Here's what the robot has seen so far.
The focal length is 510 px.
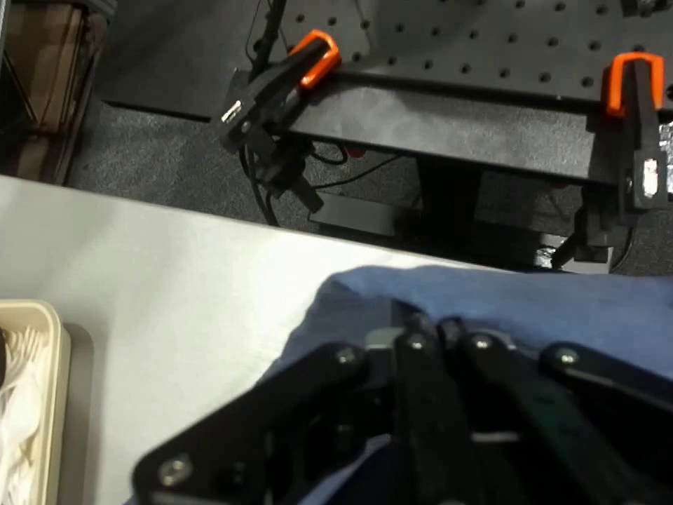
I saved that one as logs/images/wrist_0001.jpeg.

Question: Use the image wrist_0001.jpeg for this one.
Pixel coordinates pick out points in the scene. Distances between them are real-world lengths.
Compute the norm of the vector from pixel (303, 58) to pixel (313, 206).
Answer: 226 millimetres

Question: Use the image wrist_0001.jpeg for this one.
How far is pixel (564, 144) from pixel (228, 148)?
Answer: 227 millimetres

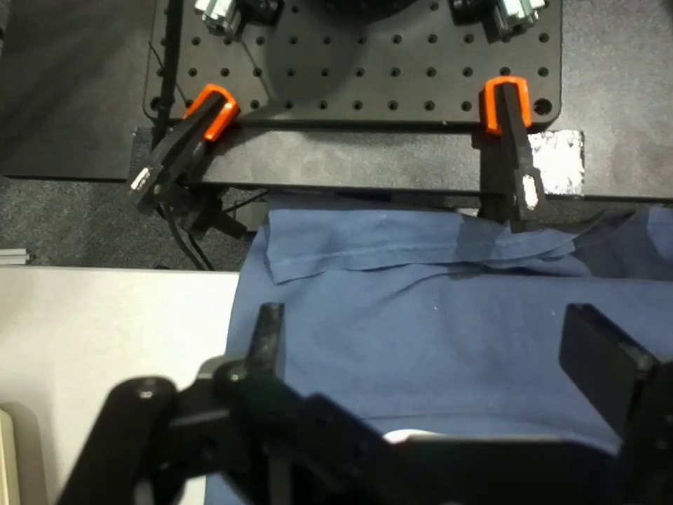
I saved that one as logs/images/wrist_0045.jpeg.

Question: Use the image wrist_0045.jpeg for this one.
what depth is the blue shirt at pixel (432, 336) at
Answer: 396 millimetres

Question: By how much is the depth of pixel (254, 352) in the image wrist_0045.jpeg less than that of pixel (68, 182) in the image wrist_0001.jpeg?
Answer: 1376 millimetres

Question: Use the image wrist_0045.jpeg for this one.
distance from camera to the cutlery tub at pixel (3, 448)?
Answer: 407 millimetres

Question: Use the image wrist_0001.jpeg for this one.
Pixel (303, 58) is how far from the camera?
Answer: 357 millimetres

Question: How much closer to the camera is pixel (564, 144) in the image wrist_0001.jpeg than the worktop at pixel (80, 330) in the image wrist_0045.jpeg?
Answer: 108 millimetres

